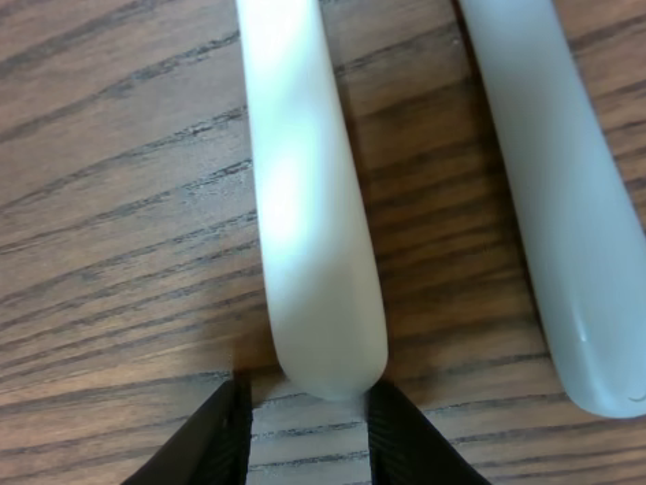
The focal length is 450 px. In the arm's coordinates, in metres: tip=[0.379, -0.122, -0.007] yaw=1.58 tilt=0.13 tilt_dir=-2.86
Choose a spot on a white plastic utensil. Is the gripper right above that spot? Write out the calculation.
White plastic utensil: pixel (612, 332)
Going straight down, the gripper lands at: (302, 392)
Offset right in the picture ≈ 0.058 m
Offset up in the picture ≈ 0.020 m
Picture right, in the arm's axes = (cos(yaw), sin(yaw)) = (cos(1.58), sin(1.58)) = (-0.009, 1.000)
Picture up, in the arm's axes = (-sin(yaw), cos(yaw)) = (-1.000, -0.009)
Move = offset right · picture right + offset up · picture up = 0.058 · (-0.009, 1.000) + 0.020 · (-1.000, -0.009) = (-0.021, 0.058) m
Goal = tip + move = (0.379, -0.122) + (-0.021, 0.058) = (0.358, -0.064) m
Distance to move = √((-0.021)² + 0.058²) = 0.062 m
Lined up (within 0.02 m)? 0.062 ≥ 0.02, so no
